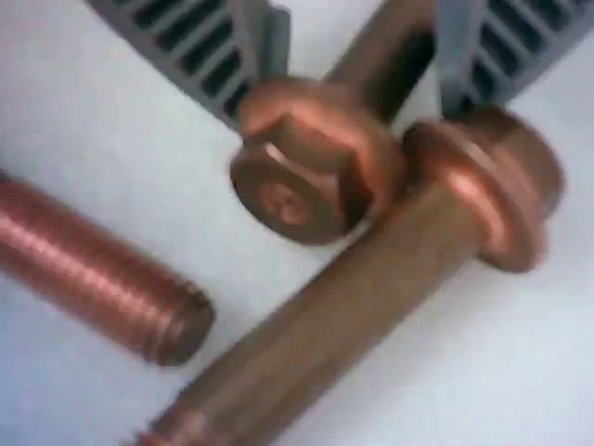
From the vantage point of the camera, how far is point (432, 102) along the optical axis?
0.415ft

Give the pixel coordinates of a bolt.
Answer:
(297, 177)

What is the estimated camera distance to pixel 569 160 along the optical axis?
0.134 meters
